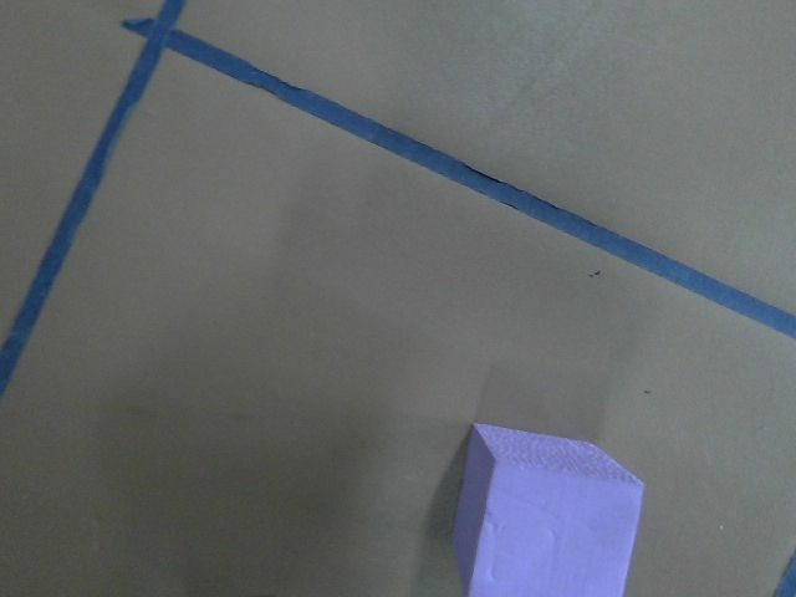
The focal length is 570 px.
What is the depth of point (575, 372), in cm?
28.6
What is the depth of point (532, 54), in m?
0.282
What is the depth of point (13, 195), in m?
0.279
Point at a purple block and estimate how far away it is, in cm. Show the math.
Position in the image: (549, 513)
Endpoints: (459, 507), (634, 537)
Size in the image = √((634 - 459)² + (537 - 507)²) = 178 px
Physical size ≈ 7.6 cm
Depth = focal length × physical size / size in the image = 570 × 7.6 / 178 = 24.3 cm
